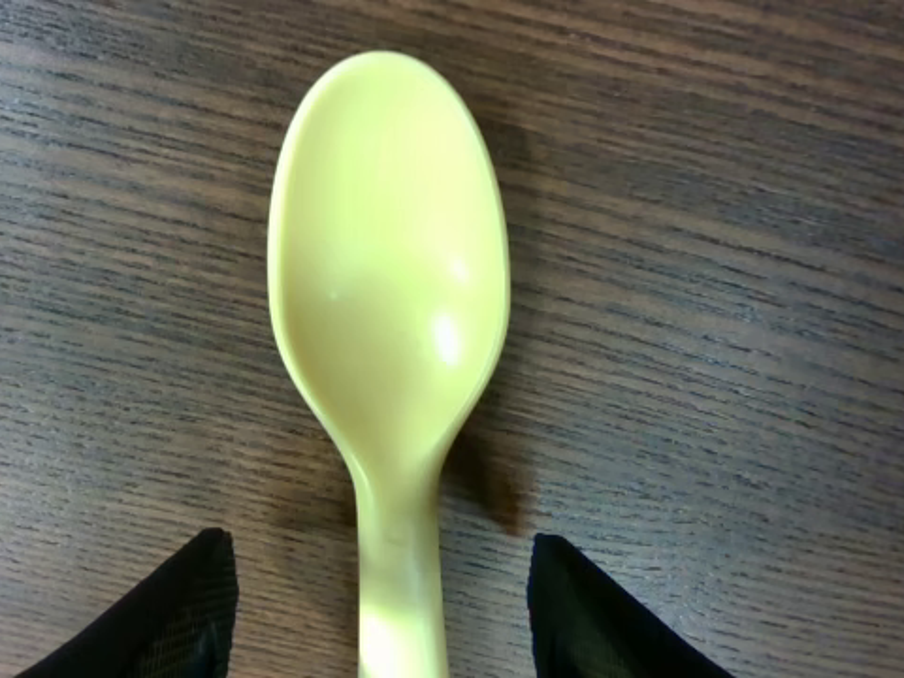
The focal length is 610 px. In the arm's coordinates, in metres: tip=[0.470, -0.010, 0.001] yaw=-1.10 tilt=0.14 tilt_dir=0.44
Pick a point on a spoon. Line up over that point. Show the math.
Spoon: pixel (388, 228)
Going straight down, the gripper lands at: (379, 560)
Error right in the picture ≈ 0.001 m
Error up in the picture ≈ 0.051 m
Picture right, in the arm's axes = (cos(yaw), sin(yaw)) = (cos(-1.10), sin(-1.10)) = (0.454, -0.891)
Picture up, in the arm's axes = (-sin(yaw), cos(yaw)) = (0.891, 0.454)
Move = error right × picture right + error up × picture up = 0.001 × (0.454, -0.891) + 0.051 × (0.891, 0.454) = (0.046, 0.022) m
Goal = tip + move = (0.470, -0.010) + (0.046, 0.022) = (0.516, 0.012) m
Length of the move = √(0.046² + 0.022²) = 0.051 m
Lined up before moving (within 0.02 m)? 0.051 ≥ 0.02, so no
